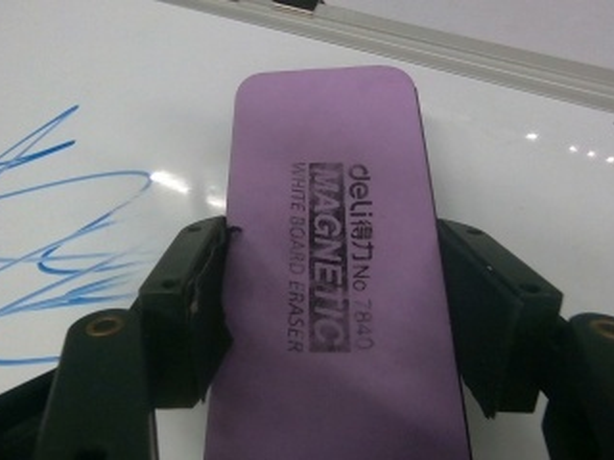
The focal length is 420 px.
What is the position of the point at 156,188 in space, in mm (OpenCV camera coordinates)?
(-50, -14, 137)

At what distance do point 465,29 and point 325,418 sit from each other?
0.536ft

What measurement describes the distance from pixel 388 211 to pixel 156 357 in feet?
0.174

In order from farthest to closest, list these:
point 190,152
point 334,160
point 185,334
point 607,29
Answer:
1. point 607,29
2. point 190,152
3. point 334,160
4. point 185,334

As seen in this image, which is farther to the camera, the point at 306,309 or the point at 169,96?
the point at 169,96

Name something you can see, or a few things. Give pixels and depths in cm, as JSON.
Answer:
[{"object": "blue scribble", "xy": [14, 250], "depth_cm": 13.0}, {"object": "purple eraser", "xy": [332, 238], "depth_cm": 8.7}]

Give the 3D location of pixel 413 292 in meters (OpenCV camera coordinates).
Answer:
(0.021, 0.012, 0.083)

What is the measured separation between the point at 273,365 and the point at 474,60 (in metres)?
0.133

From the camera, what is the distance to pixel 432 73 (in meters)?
0.152

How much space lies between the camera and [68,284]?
12.4 cm

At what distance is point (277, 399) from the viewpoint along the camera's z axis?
7.6 cm

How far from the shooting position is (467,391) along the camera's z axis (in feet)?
0.342

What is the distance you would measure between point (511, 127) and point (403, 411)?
0.352 ft

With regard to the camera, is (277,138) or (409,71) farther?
(409,71)

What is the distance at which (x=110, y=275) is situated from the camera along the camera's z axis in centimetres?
12.5

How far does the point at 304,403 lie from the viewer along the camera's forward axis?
7.6 centimetres

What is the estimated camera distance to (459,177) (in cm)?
13.5

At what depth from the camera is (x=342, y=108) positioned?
0.098 m
